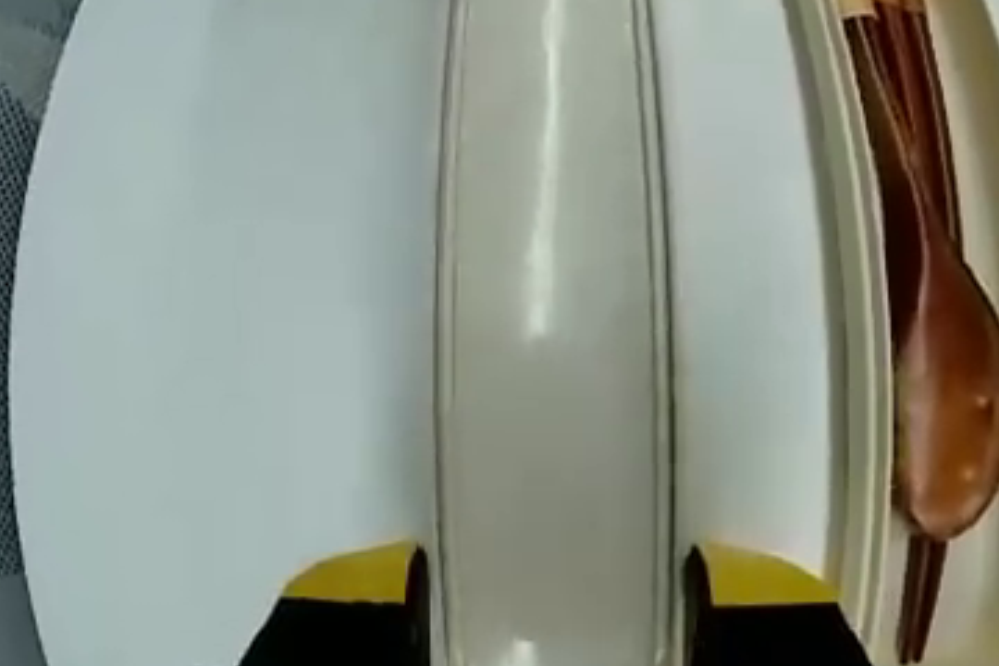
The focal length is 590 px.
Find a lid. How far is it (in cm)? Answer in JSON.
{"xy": [550, 259], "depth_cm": 12.9}
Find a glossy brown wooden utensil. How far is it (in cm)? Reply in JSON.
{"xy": [950, 348], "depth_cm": 10.4}
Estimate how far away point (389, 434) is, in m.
0.13
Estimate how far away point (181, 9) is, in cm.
16.0
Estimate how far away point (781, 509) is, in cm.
11.8
